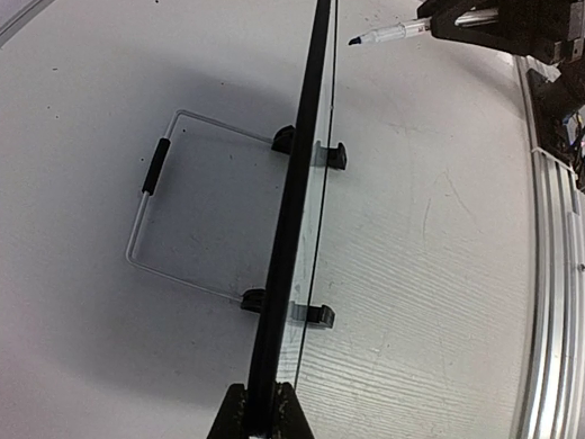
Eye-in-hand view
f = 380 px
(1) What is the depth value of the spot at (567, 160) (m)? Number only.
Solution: 0.493
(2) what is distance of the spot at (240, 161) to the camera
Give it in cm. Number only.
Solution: 35.6
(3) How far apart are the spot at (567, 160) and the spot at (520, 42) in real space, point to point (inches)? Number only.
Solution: 15.9
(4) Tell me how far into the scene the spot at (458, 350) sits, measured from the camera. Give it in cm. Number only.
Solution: 33.2
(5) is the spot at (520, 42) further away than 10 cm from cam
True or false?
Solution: true
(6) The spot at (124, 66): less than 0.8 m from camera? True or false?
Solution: true
